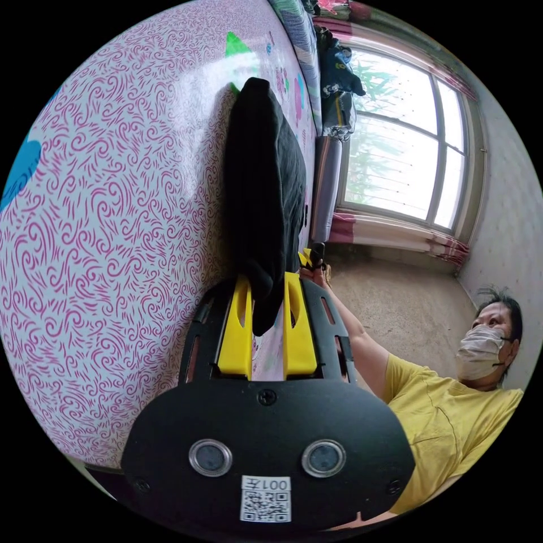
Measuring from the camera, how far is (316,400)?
0.044 meters

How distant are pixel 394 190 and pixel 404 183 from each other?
212 mm

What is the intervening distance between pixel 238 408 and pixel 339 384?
0.038 meters

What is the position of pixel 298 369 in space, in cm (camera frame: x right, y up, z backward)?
(1.1, -4.1, -6.3)

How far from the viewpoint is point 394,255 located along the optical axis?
1.945 metres

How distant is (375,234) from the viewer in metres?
1.632

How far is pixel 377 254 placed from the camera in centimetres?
205.7

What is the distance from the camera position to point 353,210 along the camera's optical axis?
1.890 m

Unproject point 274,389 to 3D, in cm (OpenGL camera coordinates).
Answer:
(0.0, -4.1, -4.9)

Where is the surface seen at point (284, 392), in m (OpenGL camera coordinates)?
(0.004, -0.041, -0.048)

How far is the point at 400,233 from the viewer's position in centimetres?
153.0

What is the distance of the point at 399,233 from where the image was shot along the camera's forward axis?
1.531 m

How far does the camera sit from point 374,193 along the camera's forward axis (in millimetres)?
1877

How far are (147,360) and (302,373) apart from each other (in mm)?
85

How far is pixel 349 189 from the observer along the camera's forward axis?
196.7cm
